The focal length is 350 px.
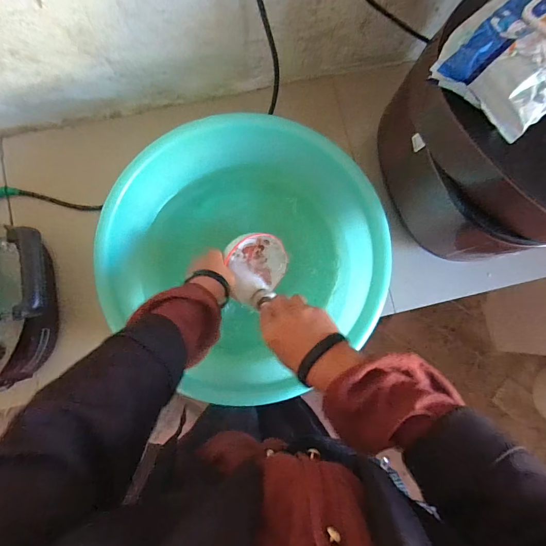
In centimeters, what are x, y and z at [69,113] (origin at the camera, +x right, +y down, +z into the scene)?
(-35.0, -27.6, 60.6)

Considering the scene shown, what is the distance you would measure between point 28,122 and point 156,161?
290 mm

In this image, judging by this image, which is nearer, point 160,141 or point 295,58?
point 160,141

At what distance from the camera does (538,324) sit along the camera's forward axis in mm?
1096

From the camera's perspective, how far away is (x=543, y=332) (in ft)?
3.564

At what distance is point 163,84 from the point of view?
1.946 ft

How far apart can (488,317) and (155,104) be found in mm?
1242

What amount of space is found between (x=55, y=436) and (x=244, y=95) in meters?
0.622

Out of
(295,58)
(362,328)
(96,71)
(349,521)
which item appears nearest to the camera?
(349,521)

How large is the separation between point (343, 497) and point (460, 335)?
1.225m

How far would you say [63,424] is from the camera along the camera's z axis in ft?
0.821

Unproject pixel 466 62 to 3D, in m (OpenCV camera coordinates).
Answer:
(0.175, -0.191, 0.318)

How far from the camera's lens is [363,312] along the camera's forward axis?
486mm

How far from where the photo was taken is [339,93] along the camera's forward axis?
0.652 meters

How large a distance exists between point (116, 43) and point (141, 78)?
0.075 metres

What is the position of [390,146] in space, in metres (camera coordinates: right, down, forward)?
(0.180, -0.195, 0.539)

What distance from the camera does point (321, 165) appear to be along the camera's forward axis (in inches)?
20.19

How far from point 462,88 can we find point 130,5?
411mm

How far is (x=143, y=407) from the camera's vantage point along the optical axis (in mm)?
332

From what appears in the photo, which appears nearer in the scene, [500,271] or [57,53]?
[57,53]

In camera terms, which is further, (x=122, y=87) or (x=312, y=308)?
(x=122, y=87)

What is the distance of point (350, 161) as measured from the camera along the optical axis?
0.490m

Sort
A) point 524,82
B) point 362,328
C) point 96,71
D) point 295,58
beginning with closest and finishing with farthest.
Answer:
point 524,82, point 362,328, point 96,71, point 295,58
